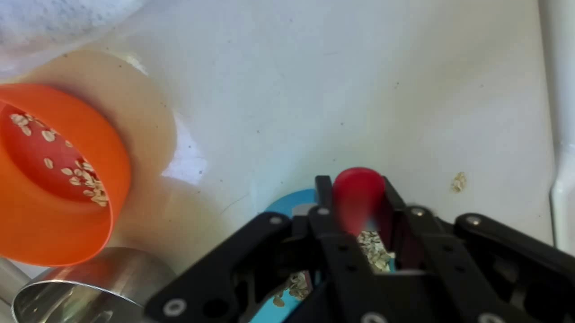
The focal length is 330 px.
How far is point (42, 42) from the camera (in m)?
0.181
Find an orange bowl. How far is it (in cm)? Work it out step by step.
Position in the image: (56, 227)
Opposite edges: (65, 93), (65, 265)
Span in pixels = 265 − 93 = 172 px
True span ≈ 10.9 cm
Depth = focal length × true span / span in pixels = 330 × 10.9 / 172 = 20.9 cm
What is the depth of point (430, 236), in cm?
10.4
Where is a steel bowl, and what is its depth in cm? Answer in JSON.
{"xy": [56, 302], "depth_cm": 23.9}
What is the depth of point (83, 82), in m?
0.200
